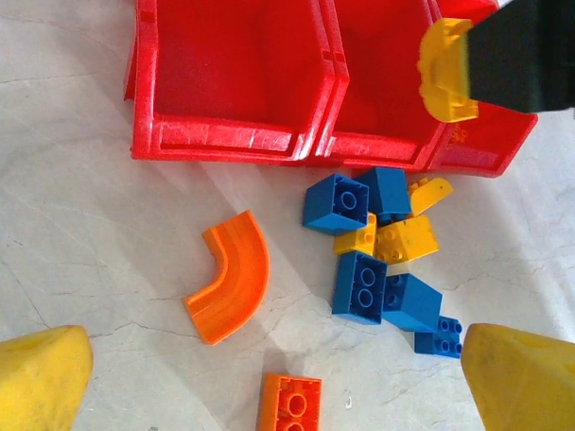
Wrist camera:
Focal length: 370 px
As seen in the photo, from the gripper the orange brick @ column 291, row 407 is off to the right.
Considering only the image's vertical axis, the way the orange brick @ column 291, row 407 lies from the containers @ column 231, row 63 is down.
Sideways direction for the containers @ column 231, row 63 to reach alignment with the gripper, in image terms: right.
